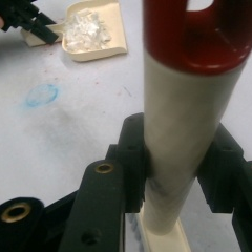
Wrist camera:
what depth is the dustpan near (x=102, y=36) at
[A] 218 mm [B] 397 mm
[B] 397 mm
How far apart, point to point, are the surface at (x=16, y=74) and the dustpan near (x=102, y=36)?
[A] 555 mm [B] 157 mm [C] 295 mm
[B] 157 mm
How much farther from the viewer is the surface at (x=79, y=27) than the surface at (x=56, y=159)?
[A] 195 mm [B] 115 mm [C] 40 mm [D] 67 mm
[B] 115 mm
